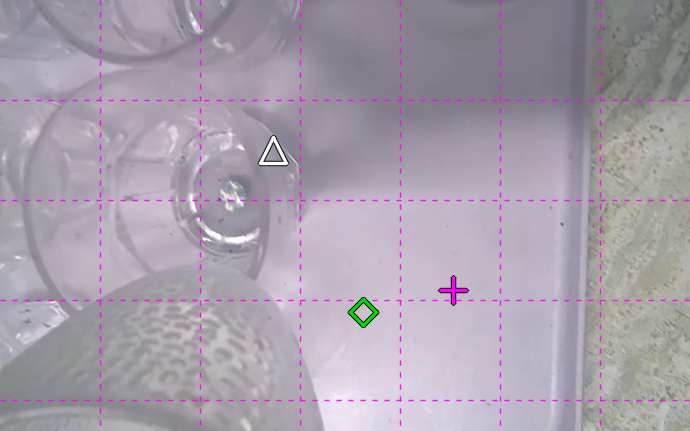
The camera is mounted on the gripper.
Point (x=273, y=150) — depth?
9.6 in
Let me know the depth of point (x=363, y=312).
9.7 in
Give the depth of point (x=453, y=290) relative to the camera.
9.5 in
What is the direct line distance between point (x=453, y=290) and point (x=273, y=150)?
4.0 in
